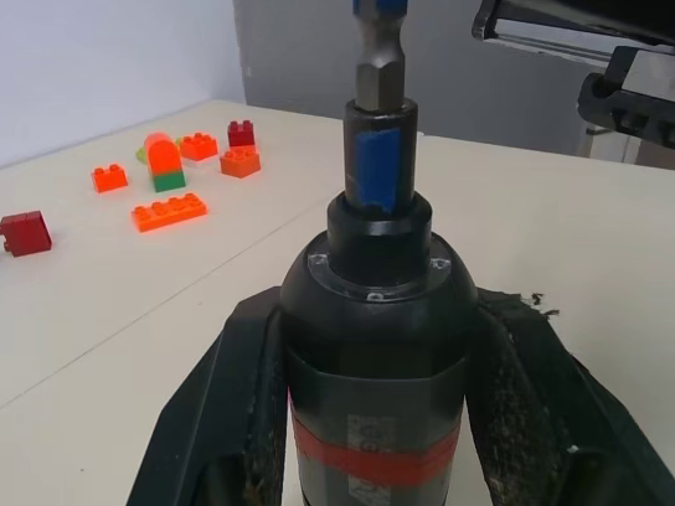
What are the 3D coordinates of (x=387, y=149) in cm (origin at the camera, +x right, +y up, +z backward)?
(0.7, 1.4, -6.9)

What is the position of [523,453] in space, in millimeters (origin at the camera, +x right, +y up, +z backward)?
(26, -28, -67)

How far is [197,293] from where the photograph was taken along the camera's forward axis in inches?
13.05

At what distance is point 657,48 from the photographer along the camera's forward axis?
9.3 cm

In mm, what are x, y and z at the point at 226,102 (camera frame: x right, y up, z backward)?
(-183, 251, -816)

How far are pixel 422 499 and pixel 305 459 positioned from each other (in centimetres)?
2.3

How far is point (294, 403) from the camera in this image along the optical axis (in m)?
0.086

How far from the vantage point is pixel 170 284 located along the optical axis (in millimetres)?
344

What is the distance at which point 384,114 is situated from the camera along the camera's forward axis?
0.223ft

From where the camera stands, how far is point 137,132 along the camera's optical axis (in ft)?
2.274

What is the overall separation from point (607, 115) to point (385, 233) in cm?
6.3

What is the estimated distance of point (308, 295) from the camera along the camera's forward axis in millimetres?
76

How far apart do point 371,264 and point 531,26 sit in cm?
7.7

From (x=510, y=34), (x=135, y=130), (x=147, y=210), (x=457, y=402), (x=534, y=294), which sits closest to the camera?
(x=457, y=402)

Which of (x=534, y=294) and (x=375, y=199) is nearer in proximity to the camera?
(x=375, y=199)

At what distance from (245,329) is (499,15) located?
0.307 feet

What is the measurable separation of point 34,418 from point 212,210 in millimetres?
244

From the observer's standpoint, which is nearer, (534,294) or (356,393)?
(356,393)

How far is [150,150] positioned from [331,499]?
18.05 inches

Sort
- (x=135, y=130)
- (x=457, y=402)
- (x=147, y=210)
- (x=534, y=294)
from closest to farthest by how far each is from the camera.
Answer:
(x=457, y=402) < (x=534, y=294) < (x=147, y=210) < (x=135, y=130)

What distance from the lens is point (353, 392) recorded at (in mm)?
75

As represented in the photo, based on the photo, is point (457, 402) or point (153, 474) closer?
point (153, 474)

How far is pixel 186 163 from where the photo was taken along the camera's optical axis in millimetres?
565
